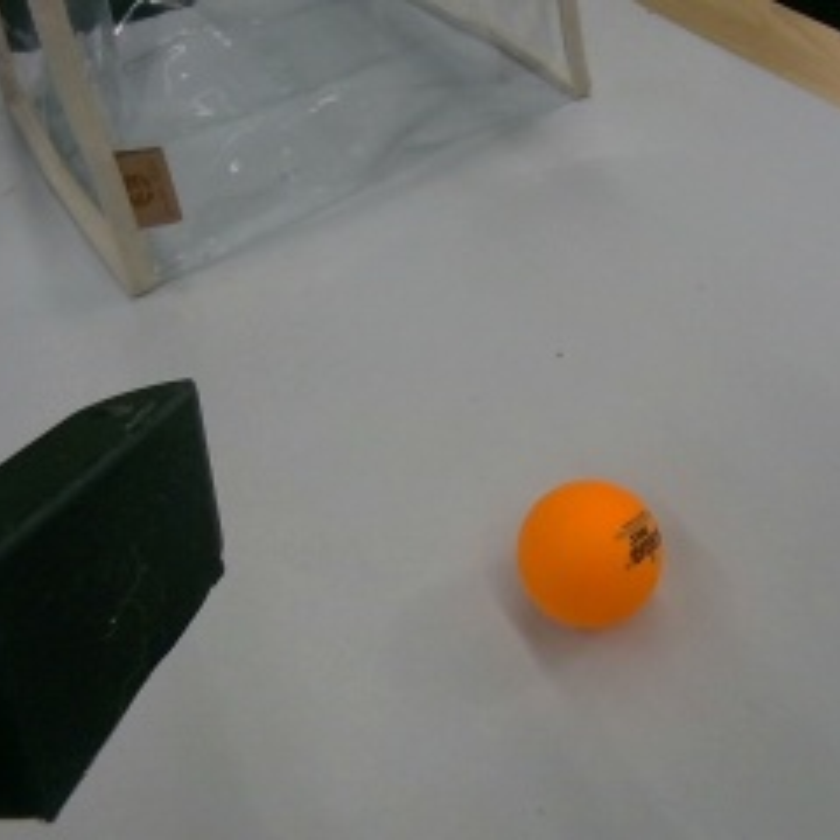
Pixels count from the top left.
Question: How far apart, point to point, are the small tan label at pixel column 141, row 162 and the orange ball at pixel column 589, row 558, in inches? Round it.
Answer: Approximately 9 in

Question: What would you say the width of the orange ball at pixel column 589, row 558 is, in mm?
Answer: Approximately 38 mm

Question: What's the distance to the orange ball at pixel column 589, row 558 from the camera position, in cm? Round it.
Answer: Approximately 19 cm

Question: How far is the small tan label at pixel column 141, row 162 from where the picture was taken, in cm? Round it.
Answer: Approximately 29 cm

